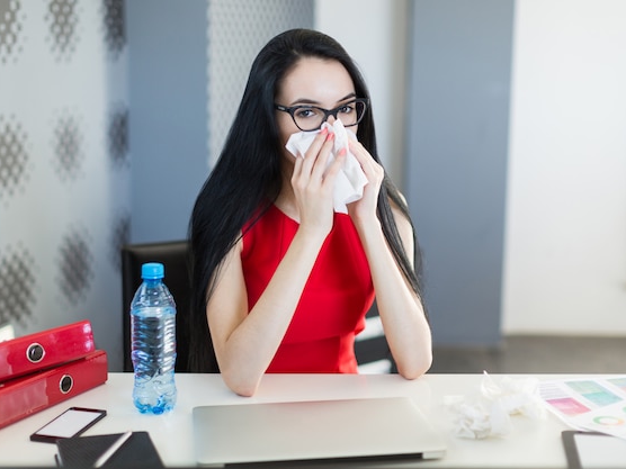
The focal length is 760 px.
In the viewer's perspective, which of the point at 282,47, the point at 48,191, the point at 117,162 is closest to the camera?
the point at 282,47

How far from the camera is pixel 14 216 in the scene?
2.09m

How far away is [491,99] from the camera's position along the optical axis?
10.9ft

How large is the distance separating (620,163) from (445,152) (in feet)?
2.97

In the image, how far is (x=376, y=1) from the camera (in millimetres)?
3516

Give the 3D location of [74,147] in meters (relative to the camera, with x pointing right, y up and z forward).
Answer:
(-0.75, 0.27, 2.42)

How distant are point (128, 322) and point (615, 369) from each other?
234 centimetres

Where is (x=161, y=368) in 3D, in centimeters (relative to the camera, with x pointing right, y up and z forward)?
(-25, -22, 127)

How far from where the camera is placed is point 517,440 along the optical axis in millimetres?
1129

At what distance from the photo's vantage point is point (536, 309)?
3.75 metres

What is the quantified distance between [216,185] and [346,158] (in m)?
0.31

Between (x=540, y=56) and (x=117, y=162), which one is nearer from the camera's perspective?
(x=117, y=162)

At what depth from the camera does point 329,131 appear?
4.65 ft

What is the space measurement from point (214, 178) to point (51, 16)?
1.02m

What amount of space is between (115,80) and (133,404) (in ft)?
5.66

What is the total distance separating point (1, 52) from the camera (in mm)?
2014

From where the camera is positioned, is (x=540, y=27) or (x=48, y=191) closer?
(x=48, y=191)

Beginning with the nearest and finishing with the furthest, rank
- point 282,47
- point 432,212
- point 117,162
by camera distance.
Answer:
point 282,47, point 117,162, point 432,212

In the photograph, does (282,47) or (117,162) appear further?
(117,162)

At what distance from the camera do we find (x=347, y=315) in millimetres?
1587

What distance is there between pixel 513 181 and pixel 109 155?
1.92m

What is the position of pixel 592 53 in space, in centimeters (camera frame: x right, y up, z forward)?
(130, 84, 353)

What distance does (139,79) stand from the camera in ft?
9.34
